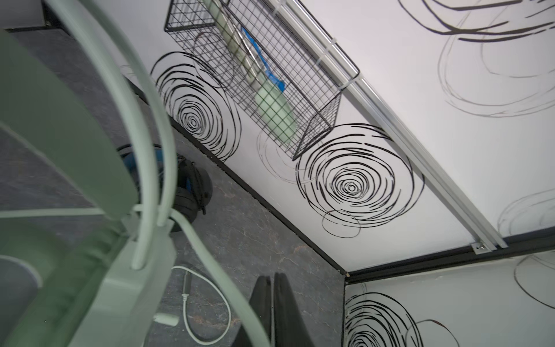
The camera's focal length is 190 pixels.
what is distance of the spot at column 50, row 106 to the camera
approx. 9 cm
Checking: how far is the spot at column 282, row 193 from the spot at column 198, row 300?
approx. 36 cm
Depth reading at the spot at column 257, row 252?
approx. 54 cm
